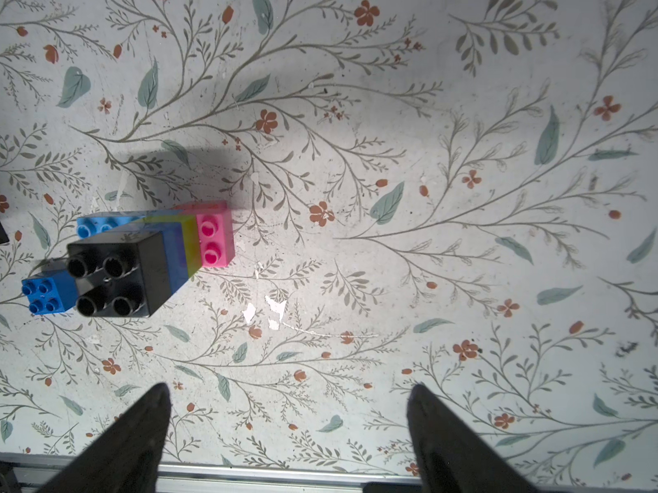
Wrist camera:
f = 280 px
**Question:** Identify whether the pink brick at (214, 216) is left or right of the gripper in the image.
**Answer:** left

**Question:** How far to go forward till I'm level with the pink brick at (214, 216)? (in centimetres) No need to be exact.
**Answer:** roughly 9 cm

